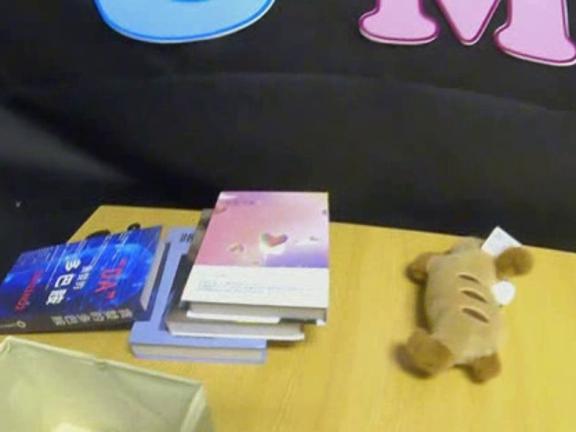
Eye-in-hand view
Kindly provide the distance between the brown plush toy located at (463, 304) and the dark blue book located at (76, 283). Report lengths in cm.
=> 49.4 cm
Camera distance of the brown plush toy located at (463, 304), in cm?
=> 48.7 cm
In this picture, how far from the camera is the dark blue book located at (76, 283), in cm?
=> 55.9 cm
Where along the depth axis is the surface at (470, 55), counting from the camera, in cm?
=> 61.2 cm
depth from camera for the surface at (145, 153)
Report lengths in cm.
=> 78.8 cm
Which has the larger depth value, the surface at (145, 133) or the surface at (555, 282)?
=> the surface at (145, 133)
